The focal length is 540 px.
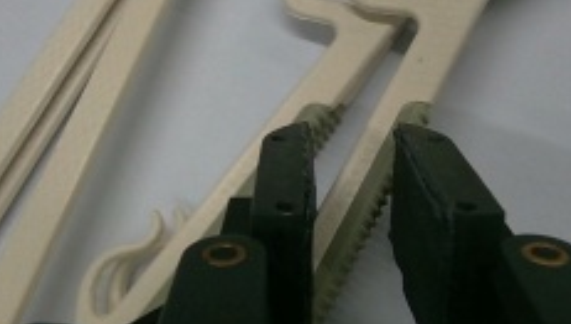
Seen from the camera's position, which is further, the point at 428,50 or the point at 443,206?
the point at 428,50

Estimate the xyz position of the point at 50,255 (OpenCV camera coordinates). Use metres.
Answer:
(-0.057, 0.023, 0.135)

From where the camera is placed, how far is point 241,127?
5.36 inches

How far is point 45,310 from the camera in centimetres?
13.1

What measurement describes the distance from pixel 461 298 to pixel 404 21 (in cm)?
8.0

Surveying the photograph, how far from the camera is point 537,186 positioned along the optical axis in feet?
0.37

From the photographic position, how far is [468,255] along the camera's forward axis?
7.0 centimetres

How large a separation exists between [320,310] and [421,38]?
2.62 inches

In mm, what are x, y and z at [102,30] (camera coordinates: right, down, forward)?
(-53, -39, 158)

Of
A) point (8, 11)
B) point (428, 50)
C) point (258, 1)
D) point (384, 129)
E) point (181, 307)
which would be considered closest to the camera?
point (181, 307)

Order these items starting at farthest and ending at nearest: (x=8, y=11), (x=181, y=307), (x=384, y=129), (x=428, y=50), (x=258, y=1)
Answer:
(x=8, y=11) → (x=258, y=1) → (x=428, y=50) → (x=384, y=129) → (x=181, y=307)

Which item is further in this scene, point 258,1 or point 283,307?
point 258,1

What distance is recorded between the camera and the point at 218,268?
2.67 inches

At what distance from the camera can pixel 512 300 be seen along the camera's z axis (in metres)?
0.06

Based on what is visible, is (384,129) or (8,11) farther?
(8,11)

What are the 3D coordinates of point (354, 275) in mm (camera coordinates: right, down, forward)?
(14, 23, 110)

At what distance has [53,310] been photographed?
130 mm

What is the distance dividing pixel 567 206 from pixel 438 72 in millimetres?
40

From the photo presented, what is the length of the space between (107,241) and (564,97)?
11.3 cm

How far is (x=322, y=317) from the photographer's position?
112mm

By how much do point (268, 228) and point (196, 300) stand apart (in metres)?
0.02

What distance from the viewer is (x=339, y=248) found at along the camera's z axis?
102 millimetres

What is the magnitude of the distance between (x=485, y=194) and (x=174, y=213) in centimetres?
8.1
